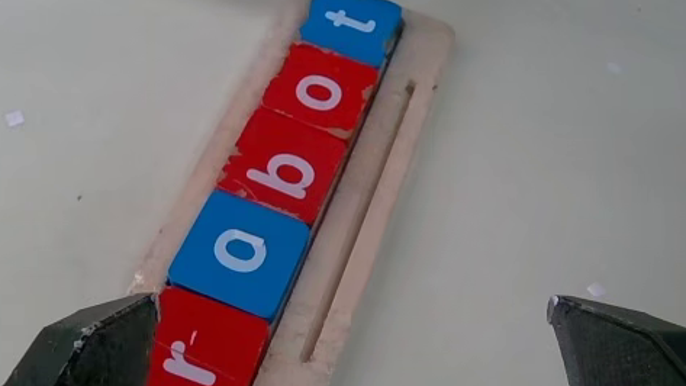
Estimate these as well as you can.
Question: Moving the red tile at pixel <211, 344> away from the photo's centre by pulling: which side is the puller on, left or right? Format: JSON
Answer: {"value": "left"}

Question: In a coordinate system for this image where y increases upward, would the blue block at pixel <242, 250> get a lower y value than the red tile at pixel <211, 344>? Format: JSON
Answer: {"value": "no"}

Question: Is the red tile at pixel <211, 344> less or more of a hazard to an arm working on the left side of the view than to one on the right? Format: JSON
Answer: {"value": "more"}

